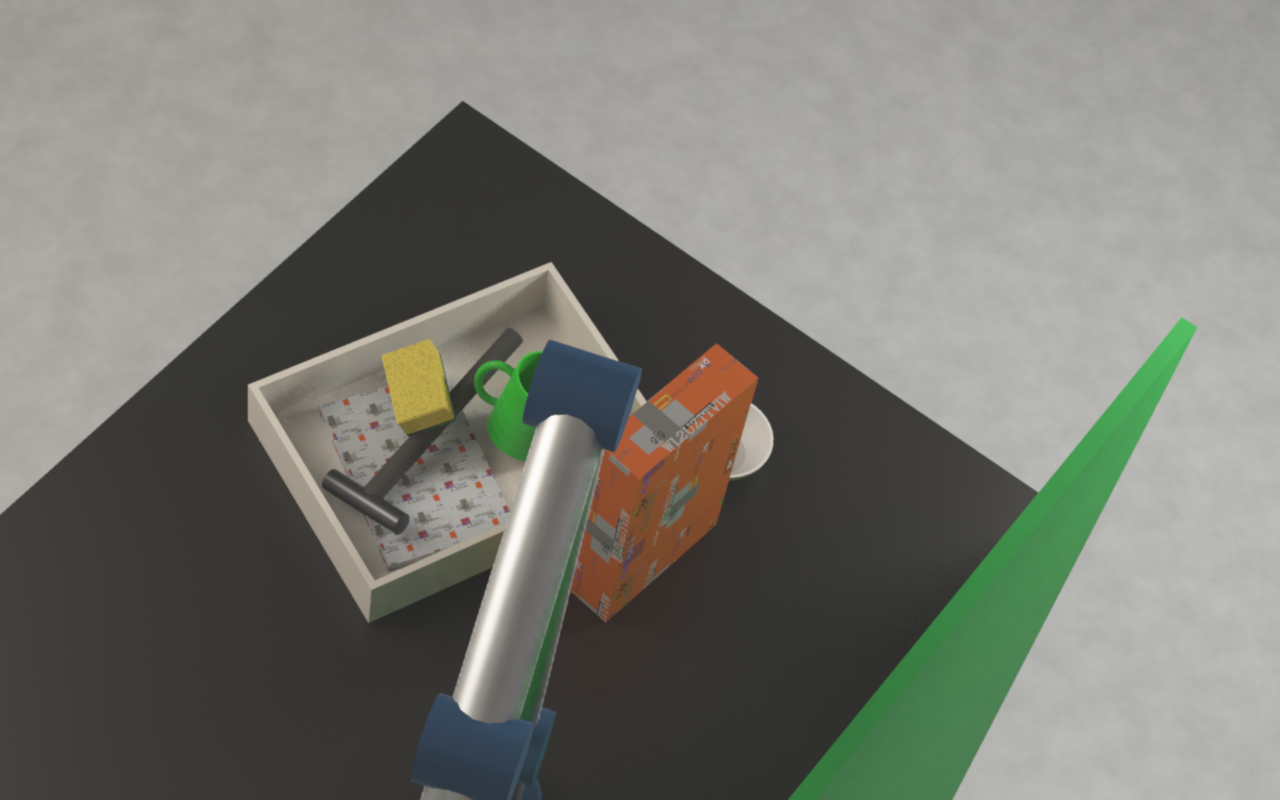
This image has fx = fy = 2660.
Checking the point at (1216, 379) against the sponge at pixel (418, 387), the one with less depth is the sponge at pixel (418, 387).
Along the camera's viewing axis, the book at pixel (429, 490) is three hundred five centimetres out.
The camera is separated from the hammer at pixel (412, 449) by three hundred three centimetres.
Going straight from the hammer at pixel (412, 449) to the point at (1147, 332) covers one hundred seventy-three centimetres.
The point at (1147, 332) sits four hundred thirty-six centimetres from the camera.
When the point at (498, 639) and the box at pixel (663, 481) are compared by camera distance, the farther is the box at pixel (663, 481).
distance from the box at pixel (663, 481) to the sponge at pixel (418, 387) is roughly thirty-six centimetres
The point at (186, 96) is farther from the camera than the point at (474, 458) by one hundred thirty centimetres.
